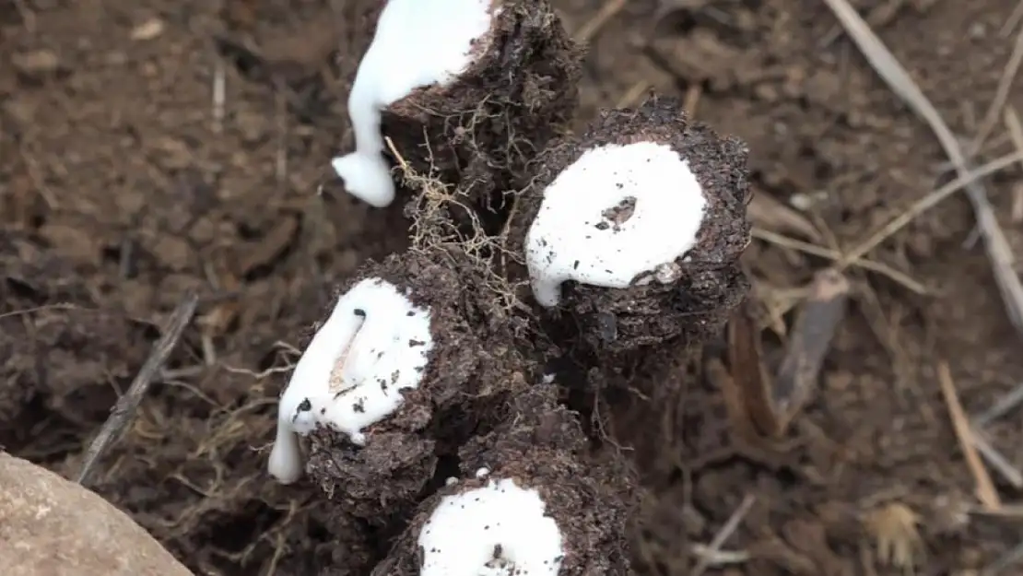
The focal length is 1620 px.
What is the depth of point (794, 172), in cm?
41.0
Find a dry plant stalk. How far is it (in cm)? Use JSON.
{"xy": [796, 360], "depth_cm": 39.0}
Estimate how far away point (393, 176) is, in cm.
32.1
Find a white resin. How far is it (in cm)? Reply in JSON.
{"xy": [353, 370], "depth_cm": 29.1}
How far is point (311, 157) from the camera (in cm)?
40.8
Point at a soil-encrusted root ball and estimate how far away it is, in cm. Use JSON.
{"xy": [393, 383], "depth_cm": 28.5}
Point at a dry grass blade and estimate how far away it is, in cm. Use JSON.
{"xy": [138, 386], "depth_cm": 33.7}
